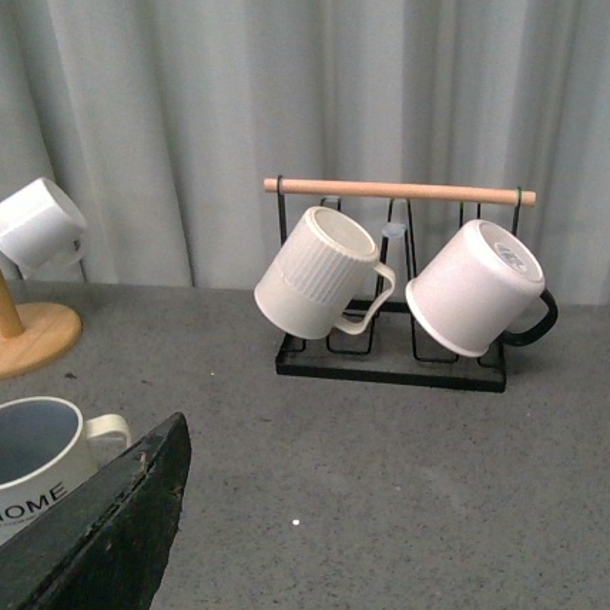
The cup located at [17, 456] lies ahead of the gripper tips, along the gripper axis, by 20.4 cm.
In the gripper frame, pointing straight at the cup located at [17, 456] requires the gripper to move down.
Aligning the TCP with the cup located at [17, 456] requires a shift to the left.
